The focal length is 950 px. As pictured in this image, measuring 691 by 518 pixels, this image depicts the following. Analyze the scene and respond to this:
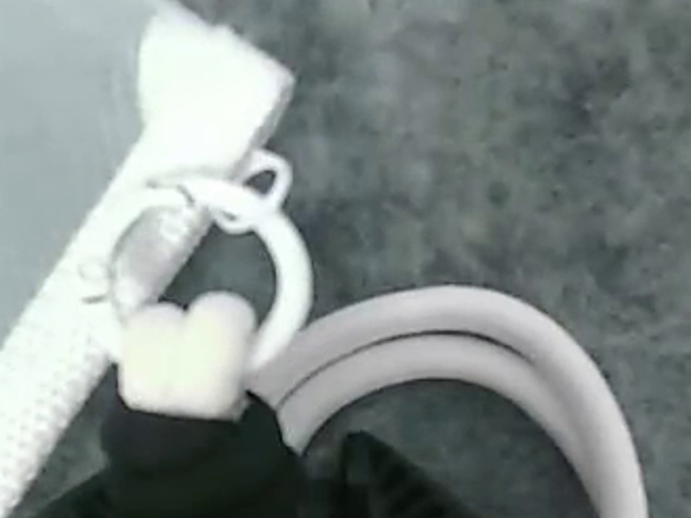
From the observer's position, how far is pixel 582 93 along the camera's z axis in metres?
0.162

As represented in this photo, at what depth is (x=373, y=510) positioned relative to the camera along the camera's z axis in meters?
0.114

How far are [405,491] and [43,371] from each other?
54 mm

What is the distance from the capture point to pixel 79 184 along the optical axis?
149 mm

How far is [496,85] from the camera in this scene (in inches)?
6.36

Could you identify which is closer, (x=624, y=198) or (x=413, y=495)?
(x=413, y=495)

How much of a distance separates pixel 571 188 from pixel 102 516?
0.093 metres

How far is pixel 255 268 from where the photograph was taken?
0.501ft

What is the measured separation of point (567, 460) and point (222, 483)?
0.250 feet

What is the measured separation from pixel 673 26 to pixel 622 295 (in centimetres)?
4.6

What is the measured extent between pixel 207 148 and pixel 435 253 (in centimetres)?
4.3

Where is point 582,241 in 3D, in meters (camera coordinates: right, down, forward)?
(0.039, -0.003, 0.159)

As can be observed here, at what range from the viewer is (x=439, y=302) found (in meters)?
0.134

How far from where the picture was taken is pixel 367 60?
0.527ft

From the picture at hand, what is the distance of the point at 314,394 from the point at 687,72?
0.084 meters

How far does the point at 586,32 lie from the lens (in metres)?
0.163

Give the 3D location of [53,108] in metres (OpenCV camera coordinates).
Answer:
(-0.047, -0.024, 0.150)

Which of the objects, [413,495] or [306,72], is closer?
[413,495]

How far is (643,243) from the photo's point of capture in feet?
0.524

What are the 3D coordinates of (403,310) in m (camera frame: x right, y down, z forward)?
(0.008, 0.007, 0.133)
